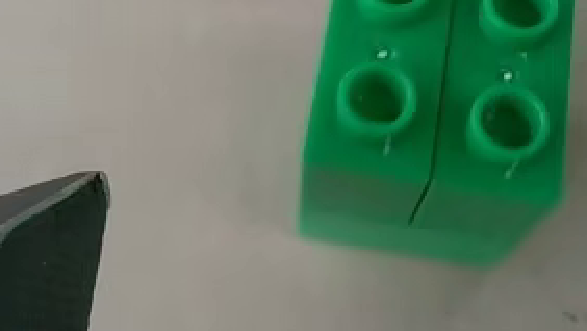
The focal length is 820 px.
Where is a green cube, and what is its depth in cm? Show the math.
Location: (434, 103)
Endpoints: (315, 87), (564, 124)
Size in pixels = √((564 - 315)² + (124 - 87)²) = 252 px
Real size ≈ 3.1 cm
Depth = focal length × real size / size in pixels = 820 × 3.1 / 252 = 10.1 cm
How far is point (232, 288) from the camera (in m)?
0.121
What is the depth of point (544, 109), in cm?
10.0
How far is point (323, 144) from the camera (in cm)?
10.3
